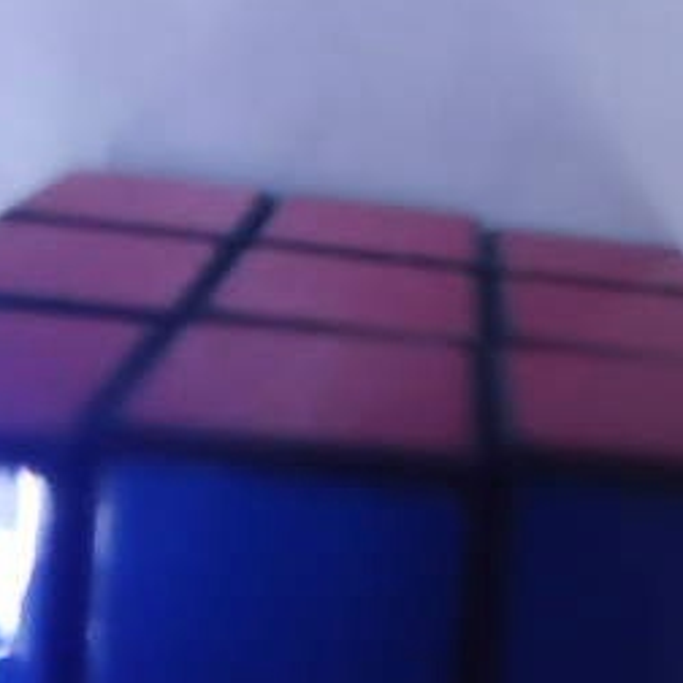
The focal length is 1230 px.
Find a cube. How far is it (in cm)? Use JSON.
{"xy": [285, 475], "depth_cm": 6.0}
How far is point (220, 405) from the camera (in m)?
0.065
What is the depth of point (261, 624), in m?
0.062
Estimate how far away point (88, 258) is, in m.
0.092
